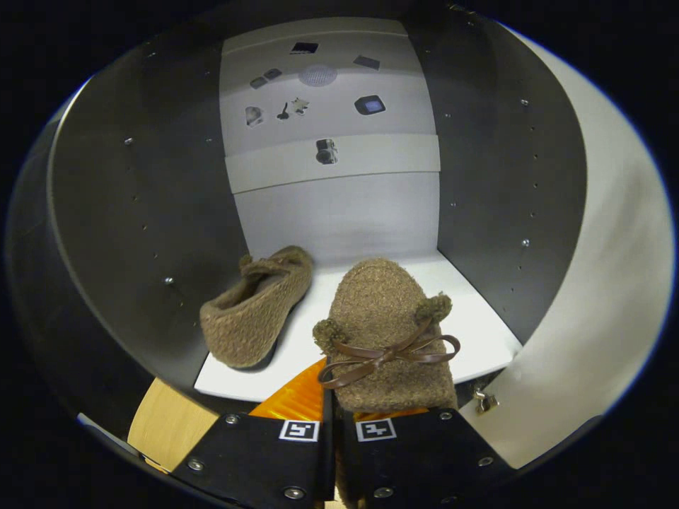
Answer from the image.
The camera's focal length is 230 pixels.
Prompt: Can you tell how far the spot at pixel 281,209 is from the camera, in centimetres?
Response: roughly 36.5 centimeters

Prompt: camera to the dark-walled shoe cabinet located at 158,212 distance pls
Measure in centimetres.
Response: roughly 17.7 centimeters

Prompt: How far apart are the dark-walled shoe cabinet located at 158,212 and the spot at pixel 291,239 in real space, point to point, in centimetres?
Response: roughly 23.6 centimeters

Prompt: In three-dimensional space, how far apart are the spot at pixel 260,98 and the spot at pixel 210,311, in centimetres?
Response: roughly 36.4 centimeters

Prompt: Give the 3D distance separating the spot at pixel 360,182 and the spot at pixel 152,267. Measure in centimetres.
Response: roughly 31.3 centimeters

